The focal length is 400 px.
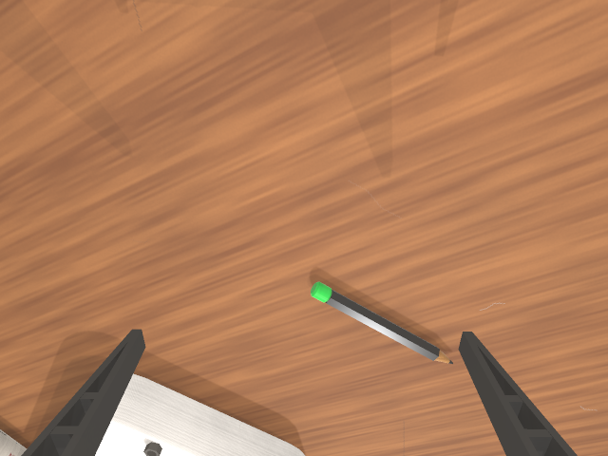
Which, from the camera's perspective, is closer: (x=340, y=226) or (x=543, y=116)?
(x=543, y=116)

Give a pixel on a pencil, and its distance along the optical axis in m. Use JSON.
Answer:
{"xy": [377, 322], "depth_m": 0.195}

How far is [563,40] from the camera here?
0.135m

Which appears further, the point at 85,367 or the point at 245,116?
the point at 85,367

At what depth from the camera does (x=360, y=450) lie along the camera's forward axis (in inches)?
10.23

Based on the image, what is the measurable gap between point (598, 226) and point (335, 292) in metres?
0.115

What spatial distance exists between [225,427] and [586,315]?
209 millimetres

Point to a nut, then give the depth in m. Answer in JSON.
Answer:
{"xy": [153, 449], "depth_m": 0.267}

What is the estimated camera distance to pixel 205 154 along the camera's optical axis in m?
0.167

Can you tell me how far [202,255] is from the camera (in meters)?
0.193

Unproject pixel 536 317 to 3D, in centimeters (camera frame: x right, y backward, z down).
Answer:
(11.3, -19.4, 4.4)

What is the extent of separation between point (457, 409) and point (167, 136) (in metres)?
0.215

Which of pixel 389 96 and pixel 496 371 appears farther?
pixel 389 96

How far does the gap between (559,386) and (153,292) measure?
22.2 cm

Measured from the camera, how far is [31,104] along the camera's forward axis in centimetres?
16.3

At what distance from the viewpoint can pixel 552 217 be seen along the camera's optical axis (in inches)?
6.56

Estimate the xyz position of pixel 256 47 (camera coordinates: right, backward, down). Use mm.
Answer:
(-17, -144, -66)

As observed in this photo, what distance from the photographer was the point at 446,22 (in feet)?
0.443

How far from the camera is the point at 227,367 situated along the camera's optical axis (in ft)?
0.758
